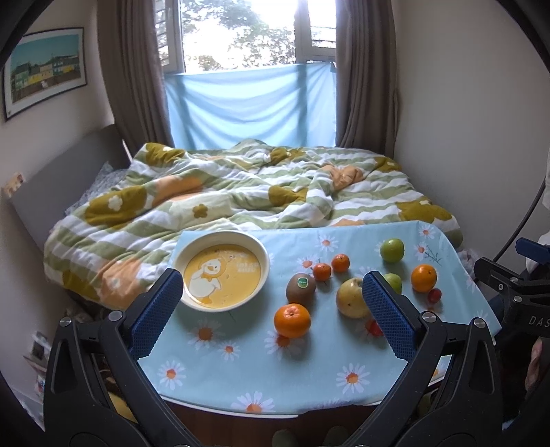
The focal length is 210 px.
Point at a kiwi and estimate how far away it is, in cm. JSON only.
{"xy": [300, 287], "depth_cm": 34.3}
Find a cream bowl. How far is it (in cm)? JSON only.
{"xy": [235, 238], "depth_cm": 46.4}
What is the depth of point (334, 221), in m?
0.795
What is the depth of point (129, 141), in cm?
132.7
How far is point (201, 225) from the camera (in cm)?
82.9
